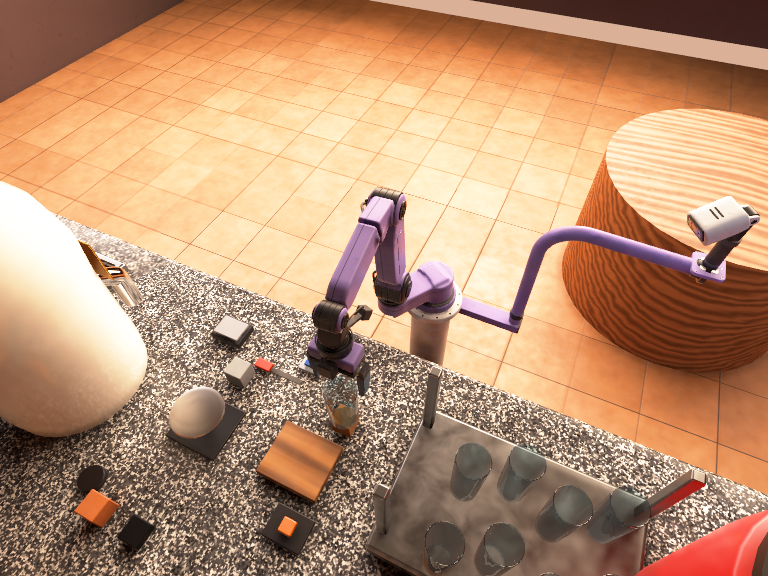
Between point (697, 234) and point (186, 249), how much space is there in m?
2.644

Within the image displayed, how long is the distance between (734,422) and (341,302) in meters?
2.171

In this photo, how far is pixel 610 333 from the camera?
236.6 centimetres

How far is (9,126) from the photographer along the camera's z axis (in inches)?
145.12

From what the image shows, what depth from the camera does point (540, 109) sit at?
3731 mm

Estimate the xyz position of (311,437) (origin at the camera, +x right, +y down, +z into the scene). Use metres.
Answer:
(-0.166, 0.342, 1.093)

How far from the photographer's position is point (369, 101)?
12.599 ft

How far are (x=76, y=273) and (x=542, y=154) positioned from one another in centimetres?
311.4

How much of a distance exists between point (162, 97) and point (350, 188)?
6.525ft

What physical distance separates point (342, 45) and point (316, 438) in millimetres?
4272

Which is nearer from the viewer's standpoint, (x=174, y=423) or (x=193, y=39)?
(x=174, y=423)

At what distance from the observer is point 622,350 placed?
2358mm

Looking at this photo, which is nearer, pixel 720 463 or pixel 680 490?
pixel 680 490

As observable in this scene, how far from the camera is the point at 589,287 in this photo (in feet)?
7.770

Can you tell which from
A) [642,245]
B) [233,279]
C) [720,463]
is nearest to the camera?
[642,245]

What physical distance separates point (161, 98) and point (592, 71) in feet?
11.908

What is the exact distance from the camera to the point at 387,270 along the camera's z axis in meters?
1.071

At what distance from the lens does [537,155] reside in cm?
336.1

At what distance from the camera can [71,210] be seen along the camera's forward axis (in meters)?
3.066

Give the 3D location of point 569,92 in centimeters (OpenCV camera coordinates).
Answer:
(150.9, -159.1, 388.4)

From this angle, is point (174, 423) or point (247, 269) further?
point (247, 269)

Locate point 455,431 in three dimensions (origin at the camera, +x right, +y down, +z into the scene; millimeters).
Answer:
(162, 324, 1079)

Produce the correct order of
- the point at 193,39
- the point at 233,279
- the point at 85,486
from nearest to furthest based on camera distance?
the point at 85,486 → the point at 233,279 → the point at 193,39
